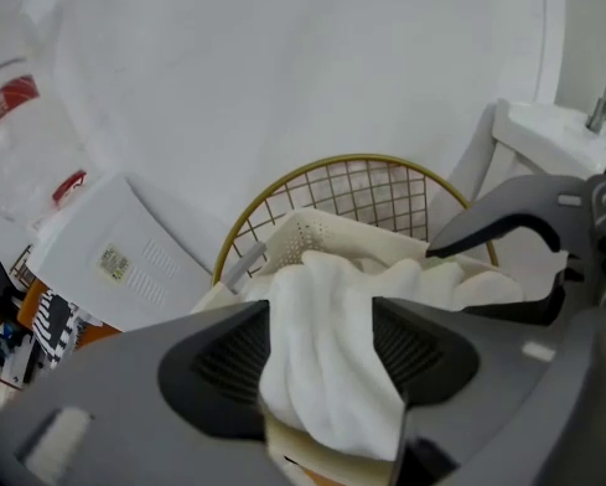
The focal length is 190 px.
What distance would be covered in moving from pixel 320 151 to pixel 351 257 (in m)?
0.192

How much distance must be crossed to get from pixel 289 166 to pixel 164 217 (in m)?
0.373

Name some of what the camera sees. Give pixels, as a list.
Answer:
- towel (327, 356)

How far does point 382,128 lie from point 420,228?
0.829 ft

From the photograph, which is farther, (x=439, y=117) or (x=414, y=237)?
(x=414, y=237)

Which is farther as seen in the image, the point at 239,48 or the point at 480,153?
the point at 480,153

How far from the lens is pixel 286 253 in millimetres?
290

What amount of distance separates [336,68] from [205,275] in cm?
67.5

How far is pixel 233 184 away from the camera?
361mm

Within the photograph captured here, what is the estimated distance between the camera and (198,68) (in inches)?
7.55

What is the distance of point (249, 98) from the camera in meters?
0.234

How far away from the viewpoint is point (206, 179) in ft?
1.154

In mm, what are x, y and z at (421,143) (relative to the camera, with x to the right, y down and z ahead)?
(223, -181, 276)

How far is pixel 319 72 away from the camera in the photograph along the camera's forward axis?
0.662 feet

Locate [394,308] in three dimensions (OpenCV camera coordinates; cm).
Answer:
(4.0, 3.0, 7.7)

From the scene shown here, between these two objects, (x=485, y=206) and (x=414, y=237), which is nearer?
(x=485, y=206)

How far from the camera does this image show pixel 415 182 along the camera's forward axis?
0.327 metres

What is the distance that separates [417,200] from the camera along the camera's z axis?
353 millimetres
